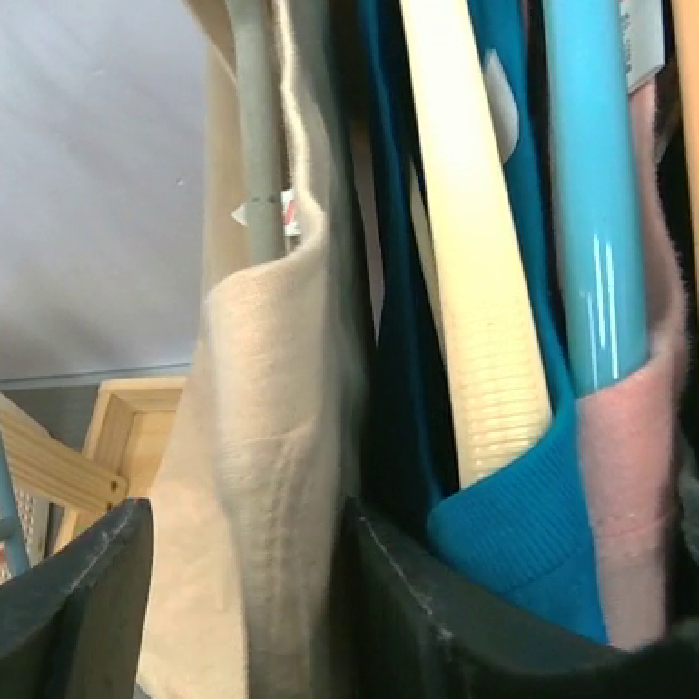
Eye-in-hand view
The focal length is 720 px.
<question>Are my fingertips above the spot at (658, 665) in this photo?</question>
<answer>Yes.</answer>
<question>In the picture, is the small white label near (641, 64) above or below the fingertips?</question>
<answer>Above.</answer>
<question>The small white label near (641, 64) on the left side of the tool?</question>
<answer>No.</answer>
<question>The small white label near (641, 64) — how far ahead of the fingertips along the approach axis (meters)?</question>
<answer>0.037m.</answer>
